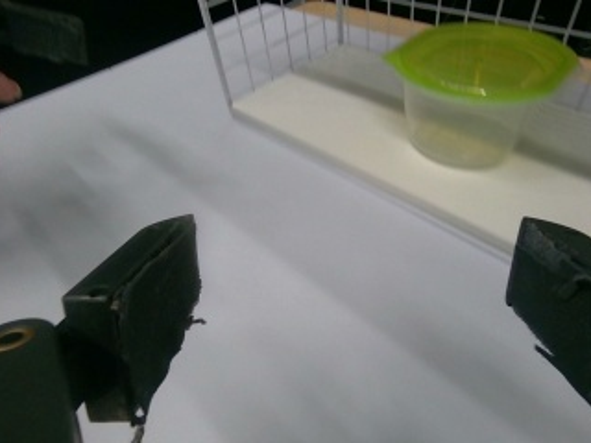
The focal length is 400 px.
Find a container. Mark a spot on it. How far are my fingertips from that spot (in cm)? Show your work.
Where the fingertips would meet: pixel (345, 244), depth ≈ 11.2 cm
Container: pixel (481, 69), depth ≈ 25.2 cm
Ahead = object depth - fingertip depth = 25.2 - 11.2 = 14.0 cm
Right of the fingertips ≈ 9.7 cm
Down from the fingertips ≈ -10.2 cm
Total distance = sqrt(ahead^2 + right^2 + down^2) = sqrt(14.0^2 + 9.7^2 + (-10.2)^2) = 19.9 cm
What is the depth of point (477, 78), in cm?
24.2
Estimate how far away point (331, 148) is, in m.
0.30
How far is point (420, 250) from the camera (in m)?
0.24
